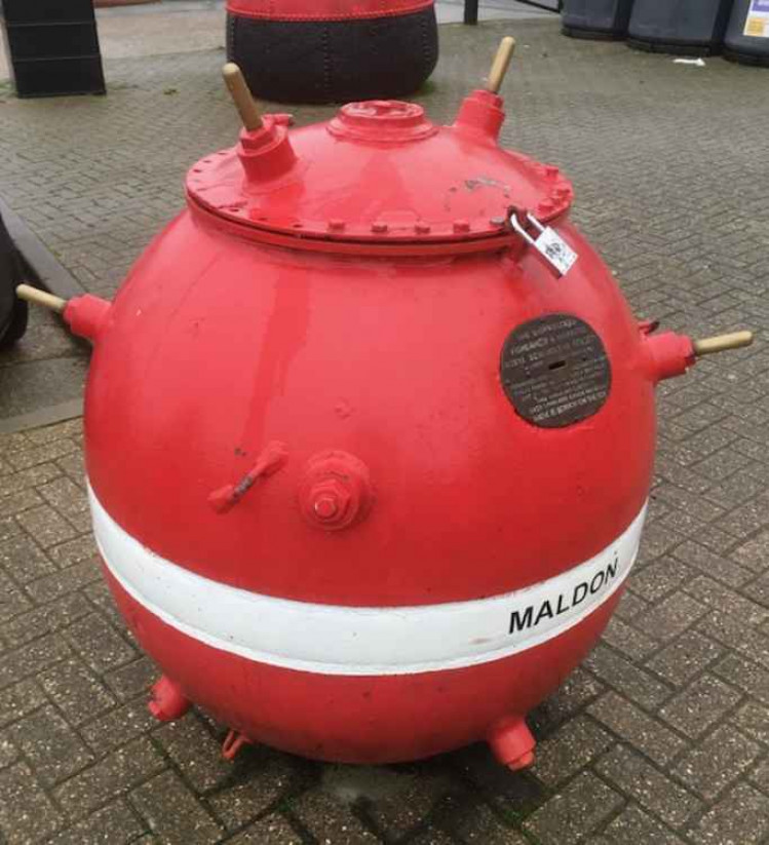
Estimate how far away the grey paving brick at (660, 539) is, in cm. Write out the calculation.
Edges: (641, 540), (682, 540)
Real span ≈ 16.4 cm
Span in pixels = 682 - 641 = 41 px
Focal length ≈ 940 px
Distance = focal length · real span / span in pixels = 940 · 16.4 / 41 = 376.0 cm
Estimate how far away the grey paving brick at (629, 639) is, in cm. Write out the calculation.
Edges: (606, 630), (653, 650)
Real span ≈ 17.8 cm
Span in pixels = √((653 - 606)² + (650 - 630)²) = 51 px
Distance = focal length · real span / span in pixels = 940 · 17.8 / 51 = 328.1 cm
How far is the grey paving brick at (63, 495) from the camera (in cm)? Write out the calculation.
Edges: (39, 493), (86, 493)
Real span ≈ 19.6 cm
Span in pixels = 86 - 39 = 47 px
Distance = focal length · real span / span in pixels = 940 · 19.6 / 47 = 392.0 cm
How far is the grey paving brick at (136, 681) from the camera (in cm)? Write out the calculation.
Edges: (106, 675), (159, 675)
Real span ≈ 17.2 cm
Span in pixels = 159 - 106 = 53 px
Distance = focal length · real span / span in pixels = 940 · 17.2 / 53 = 305.1 cm
